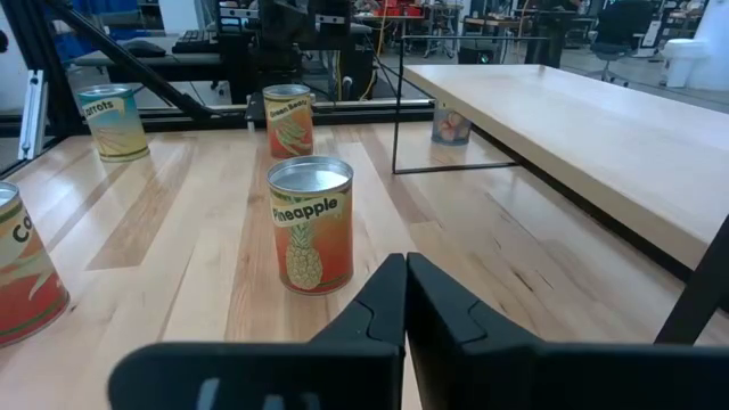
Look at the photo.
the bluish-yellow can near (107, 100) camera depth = 52 centimetres
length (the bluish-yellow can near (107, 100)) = 11 centimetres
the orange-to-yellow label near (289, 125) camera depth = 54 centimetres
